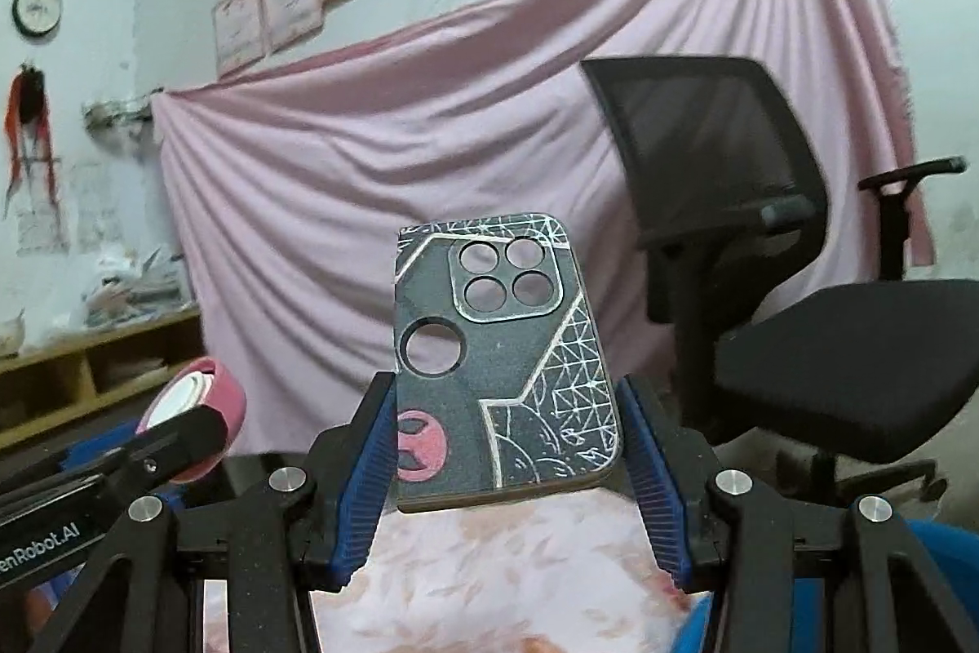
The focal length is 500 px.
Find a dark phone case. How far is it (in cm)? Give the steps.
Pixel: (504, 362)
Edge pixels: (396, 370), (601, 349)
Size in the image = √((601 - 396)² + (370 - 349)²) = 206 px
Actual size ≈ 4.7 cm
Distance = focal length · actual size / size in the image = 500 · 4.7 / 206 = 11.4 cm
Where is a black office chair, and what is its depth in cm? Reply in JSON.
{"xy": [862, 360], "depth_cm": 47.1}
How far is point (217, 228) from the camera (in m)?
1.199
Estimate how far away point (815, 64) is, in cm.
94.1
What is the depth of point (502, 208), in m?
1.111
